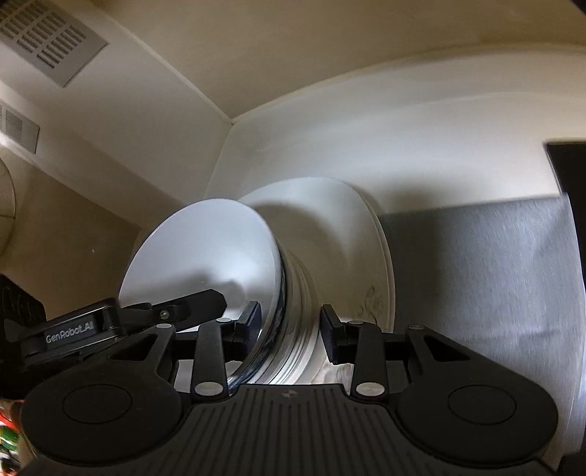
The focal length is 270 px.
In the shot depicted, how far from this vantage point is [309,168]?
0.295 meters

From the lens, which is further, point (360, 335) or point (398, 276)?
point (398, 276)

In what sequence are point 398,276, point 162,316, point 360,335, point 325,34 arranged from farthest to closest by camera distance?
point 325,34
point 398,276
point 162,316
point 360,335

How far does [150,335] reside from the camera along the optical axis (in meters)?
0.080

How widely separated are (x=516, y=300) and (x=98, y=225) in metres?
0.493

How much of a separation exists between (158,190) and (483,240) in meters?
0.331

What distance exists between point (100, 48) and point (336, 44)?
10.93 inches

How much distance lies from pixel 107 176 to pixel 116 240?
12.6 cm

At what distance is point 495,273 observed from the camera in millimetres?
150

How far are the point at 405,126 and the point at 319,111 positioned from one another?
12.1 cm

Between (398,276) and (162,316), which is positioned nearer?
(162,316)

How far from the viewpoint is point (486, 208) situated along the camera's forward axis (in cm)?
16.6

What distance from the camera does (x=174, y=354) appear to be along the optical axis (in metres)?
0.082

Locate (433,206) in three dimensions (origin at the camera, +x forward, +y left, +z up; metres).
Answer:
(0.196, -0.112, 0.031)

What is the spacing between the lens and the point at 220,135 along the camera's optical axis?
14.19 inches

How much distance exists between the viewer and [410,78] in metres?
0.248

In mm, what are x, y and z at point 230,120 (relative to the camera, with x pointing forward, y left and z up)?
(368, 91, 185)

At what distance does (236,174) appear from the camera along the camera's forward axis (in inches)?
14.62

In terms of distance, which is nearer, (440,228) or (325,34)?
(440,228)

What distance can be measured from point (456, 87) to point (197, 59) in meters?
0.311

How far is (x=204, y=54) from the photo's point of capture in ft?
0.871

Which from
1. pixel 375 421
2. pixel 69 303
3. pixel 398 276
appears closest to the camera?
pixel 375 421

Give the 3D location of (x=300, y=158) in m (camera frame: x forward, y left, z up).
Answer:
(0.312, -0.009, 0.103)
